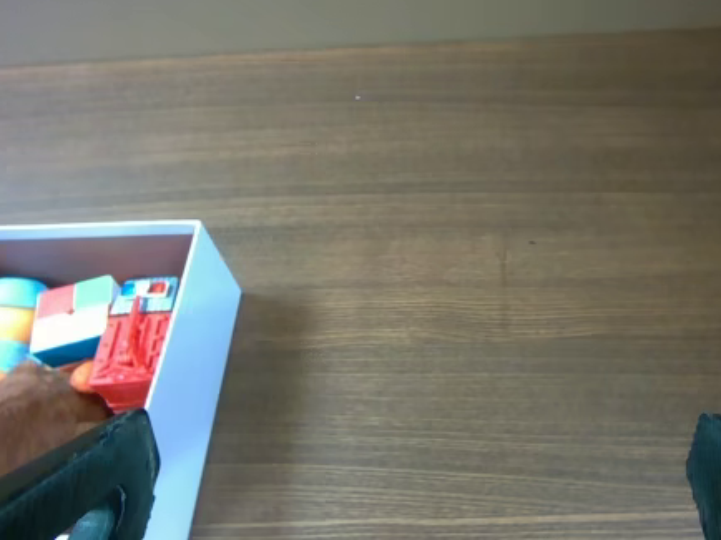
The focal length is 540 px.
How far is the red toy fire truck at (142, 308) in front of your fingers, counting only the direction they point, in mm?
226 millimeters.
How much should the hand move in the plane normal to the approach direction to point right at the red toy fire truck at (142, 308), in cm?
Left: 18.7 centimeters; down: 11.5 centimeters.
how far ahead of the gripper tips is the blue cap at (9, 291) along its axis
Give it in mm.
258 millimeters.
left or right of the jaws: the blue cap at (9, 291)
Left.
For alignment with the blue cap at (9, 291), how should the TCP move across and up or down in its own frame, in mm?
Left: 302 millimeters; down: 122 millimeters.
